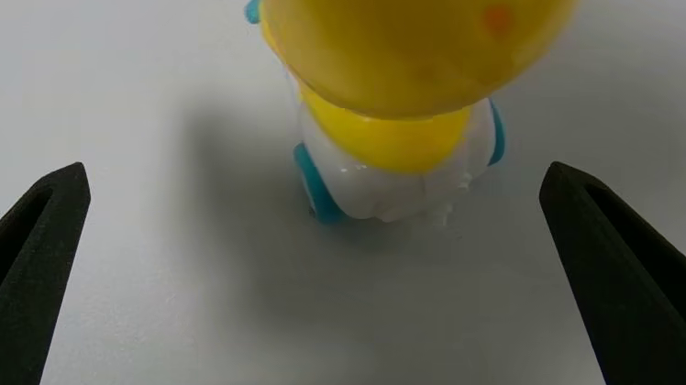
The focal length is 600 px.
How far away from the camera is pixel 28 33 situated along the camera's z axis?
0.197 metres

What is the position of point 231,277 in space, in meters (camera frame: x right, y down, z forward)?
(-0.036, 0.028, 0.191)

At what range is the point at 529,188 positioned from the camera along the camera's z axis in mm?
203

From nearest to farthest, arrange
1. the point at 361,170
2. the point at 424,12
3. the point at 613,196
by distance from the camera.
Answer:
the point at 424,12 → the point at 613,196 → the point at 361,170

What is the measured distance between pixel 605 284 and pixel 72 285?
0.155 metres

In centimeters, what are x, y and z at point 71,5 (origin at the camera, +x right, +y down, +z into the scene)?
(-9.5, -6.6, 20.0)

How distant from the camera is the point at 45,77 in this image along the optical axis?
0.195 metres

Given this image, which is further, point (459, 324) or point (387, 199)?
point (459, 324)

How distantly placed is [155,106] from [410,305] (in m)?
0.107

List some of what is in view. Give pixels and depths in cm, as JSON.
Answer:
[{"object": "duck toy", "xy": [413, 38], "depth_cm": 8.9}]

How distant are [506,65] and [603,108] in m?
0.129

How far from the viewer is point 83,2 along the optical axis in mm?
200

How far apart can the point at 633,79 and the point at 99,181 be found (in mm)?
180

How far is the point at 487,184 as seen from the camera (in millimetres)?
202

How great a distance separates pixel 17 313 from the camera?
8.6cm

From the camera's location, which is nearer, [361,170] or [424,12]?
[424,12]

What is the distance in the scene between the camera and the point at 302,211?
0.643 ft

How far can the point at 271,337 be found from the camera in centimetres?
18.9
